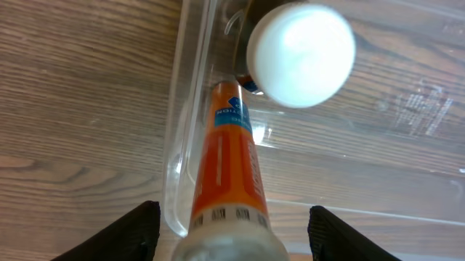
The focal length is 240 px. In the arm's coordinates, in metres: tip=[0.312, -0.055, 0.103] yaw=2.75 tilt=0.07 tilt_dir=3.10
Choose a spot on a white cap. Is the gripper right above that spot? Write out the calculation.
White cap: pixel (301, 47)
Where the gripper would land: (223, 116)
Offset right in the picture ≈ 0.019 m
Offset up in the picture ≈ 0.065 m
Picture right, in the arm's axes = (cos(yaw), sin(yaw)) = (cos(2.75), sin(2.75)) = (-0.924, 0.382)
Picture up, in the arm's axes = (-sin(yaw), cos(yaw)) = (-0.382, -0.924)
Move = offset right × picture right + offset up × picture up = 0.019 × (-0.924, 0.382) + 0.065 × (-0.382, -0.924) = (-0.042, -0.053) m
Goal = tip + move = (0.312, -0.055) + (-0.042, -0.053) = (0.270, -0.108) m
Distance to move = √((-0.042)² + (-0.053)²) = 0.068 m
Lined up (within 0.02 m)? 0.068 ≥ 0.02, so no
